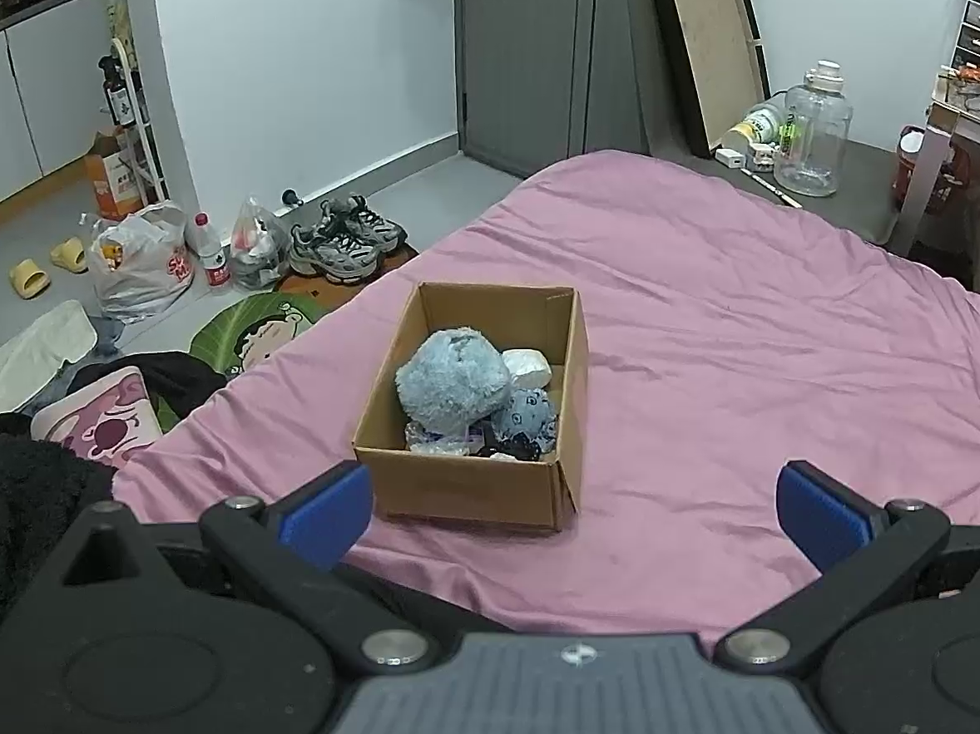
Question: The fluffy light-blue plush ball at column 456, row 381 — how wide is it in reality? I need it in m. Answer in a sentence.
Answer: Side to side, the width of the fluffy light-blue plush ball at column 456, row 381 is about 0.092 m.

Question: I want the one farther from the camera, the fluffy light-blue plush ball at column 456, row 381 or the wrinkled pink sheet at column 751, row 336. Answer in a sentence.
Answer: Given the fluffy light-blue plush ball at column 456, row 381 and the wrinkled pink sheet at column 751, row 336, the farther one from the lens is the wrinkled pink sheet.

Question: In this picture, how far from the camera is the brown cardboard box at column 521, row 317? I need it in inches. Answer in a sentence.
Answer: The distance between the lens and the brown cardboard box at column 521, row 317 is 23.1 in.

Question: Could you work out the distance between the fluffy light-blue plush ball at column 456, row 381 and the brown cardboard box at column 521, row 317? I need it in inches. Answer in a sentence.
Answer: In the real scene, the fluffy light-blue plush ball at column 456, row 381 and the brown cardboard box at column 521, row 317 are separated by 5.1 in, point to point.

